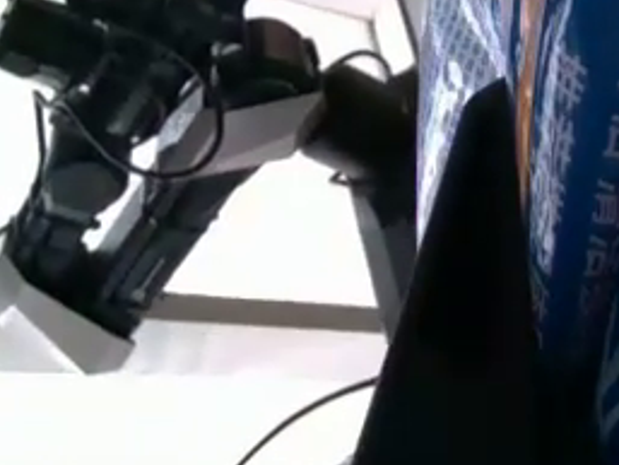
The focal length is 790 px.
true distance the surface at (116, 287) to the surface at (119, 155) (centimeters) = 14.9
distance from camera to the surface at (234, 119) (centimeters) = 58.6
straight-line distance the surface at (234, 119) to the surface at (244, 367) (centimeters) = 167.1
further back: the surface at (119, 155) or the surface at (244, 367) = surface at (244, 367)
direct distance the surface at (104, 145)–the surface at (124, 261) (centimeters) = 12.6
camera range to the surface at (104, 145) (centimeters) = 60.8
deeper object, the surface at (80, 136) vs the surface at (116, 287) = surface at (116, 287)
